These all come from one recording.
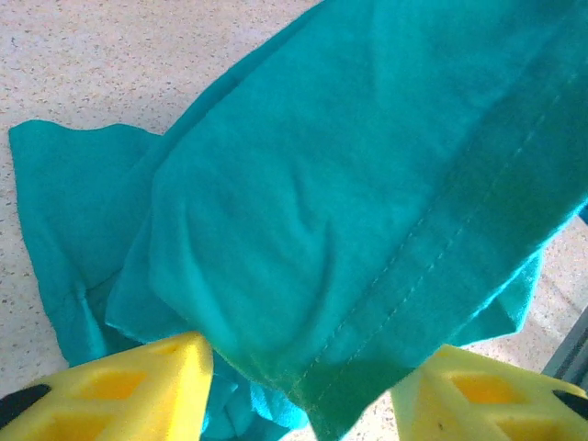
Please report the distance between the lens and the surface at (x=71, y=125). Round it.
0.31 m
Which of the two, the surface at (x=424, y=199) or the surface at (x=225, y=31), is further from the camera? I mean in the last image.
The surface at (x=225, y=31)
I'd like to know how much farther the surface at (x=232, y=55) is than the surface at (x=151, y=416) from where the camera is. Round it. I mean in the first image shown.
0.38 m
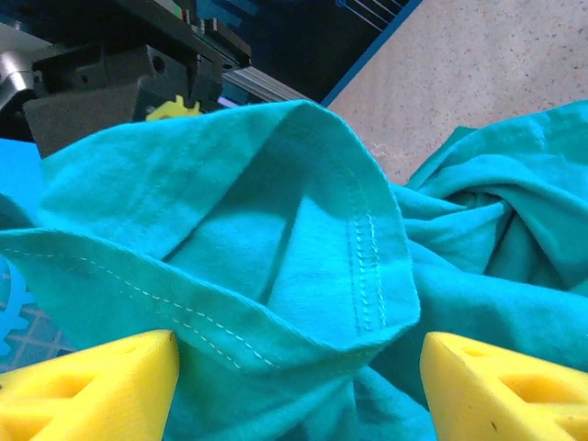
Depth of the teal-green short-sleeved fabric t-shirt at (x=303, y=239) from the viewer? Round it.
0.11 m
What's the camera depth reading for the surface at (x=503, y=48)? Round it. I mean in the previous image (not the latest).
0.06 m
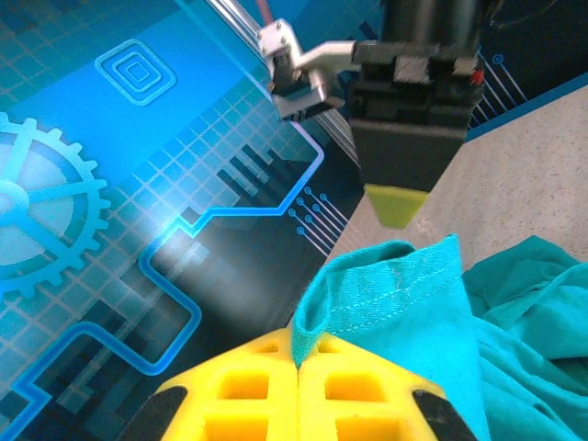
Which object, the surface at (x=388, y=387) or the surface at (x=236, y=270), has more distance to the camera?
The surface at (x=236, y=270)
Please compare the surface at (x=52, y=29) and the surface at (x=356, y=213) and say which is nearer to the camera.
The surface at (x=52, y=29)
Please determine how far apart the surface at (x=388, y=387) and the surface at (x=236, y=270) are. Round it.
0.62 m
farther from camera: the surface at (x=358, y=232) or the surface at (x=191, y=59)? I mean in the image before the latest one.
The surface at (x=191, y=59)
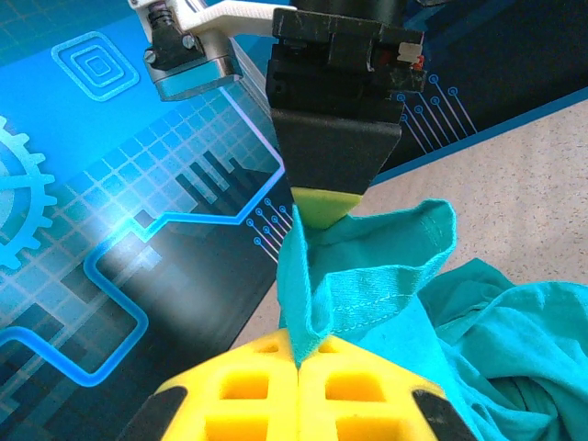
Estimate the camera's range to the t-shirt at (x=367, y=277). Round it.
0.10 m
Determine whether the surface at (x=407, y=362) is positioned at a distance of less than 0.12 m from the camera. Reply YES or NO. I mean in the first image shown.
YES
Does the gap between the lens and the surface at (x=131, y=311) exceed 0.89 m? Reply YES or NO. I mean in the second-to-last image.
NO
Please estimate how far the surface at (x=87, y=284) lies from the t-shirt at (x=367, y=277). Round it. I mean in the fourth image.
0.57 m
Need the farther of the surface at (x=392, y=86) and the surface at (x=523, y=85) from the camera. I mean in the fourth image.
The surface at (x=523, y=85)
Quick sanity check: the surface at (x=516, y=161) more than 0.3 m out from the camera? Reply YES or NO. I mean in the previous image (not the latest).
YES
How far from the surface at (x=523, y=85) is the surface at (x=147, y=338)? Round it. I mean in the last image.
0.76 m
